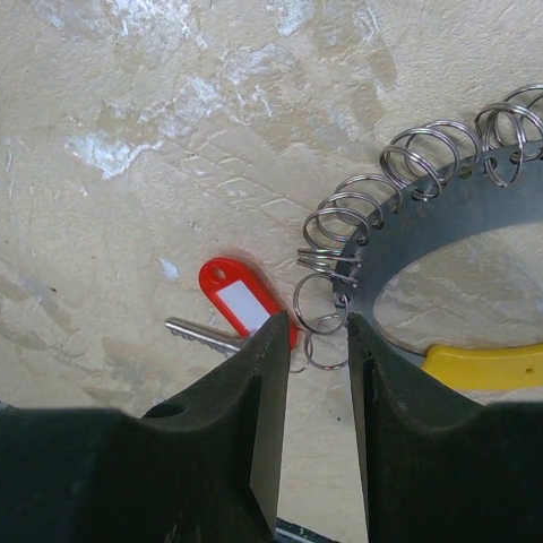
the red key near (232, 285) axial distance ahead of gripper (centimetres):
2.1
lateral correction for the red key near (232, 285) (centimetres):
left by 3.0
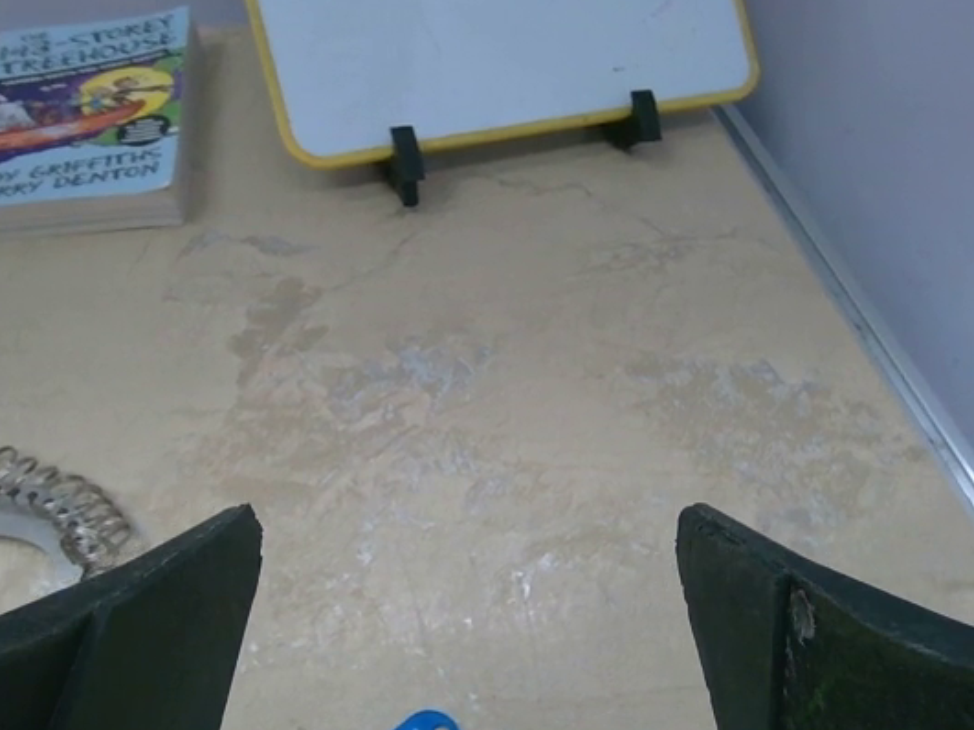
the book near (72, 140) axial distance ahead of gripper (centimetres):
31.0
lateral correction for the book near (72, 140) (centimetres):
left by 22.1
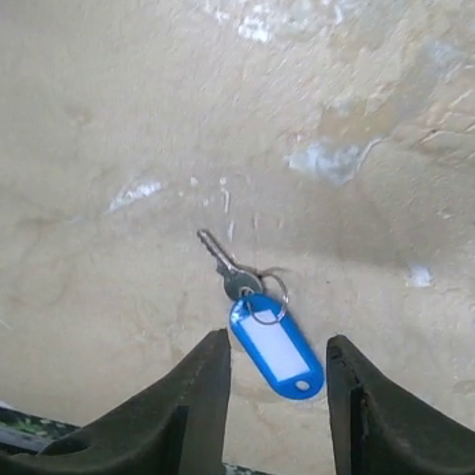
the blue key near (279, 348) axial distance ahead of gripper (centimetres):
2.9
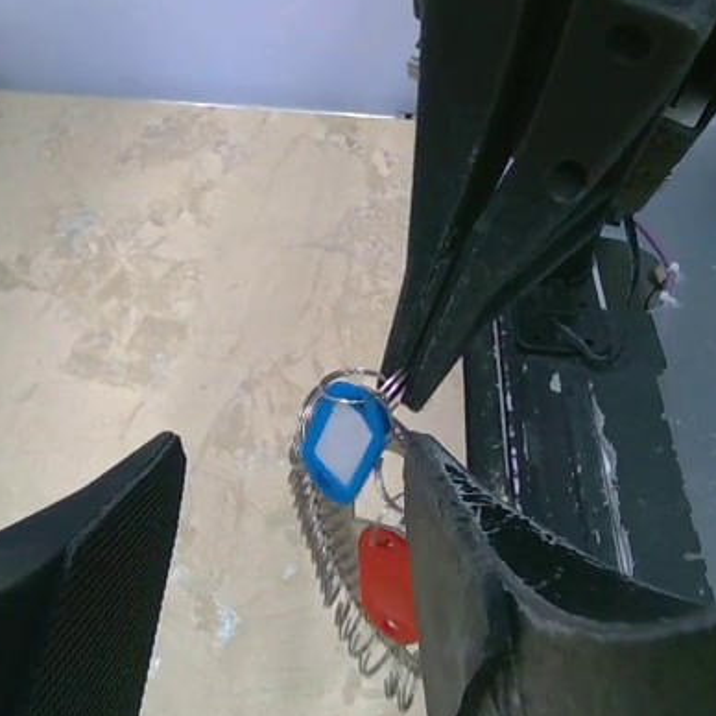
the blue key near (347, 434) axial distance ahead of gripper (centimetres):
2.5
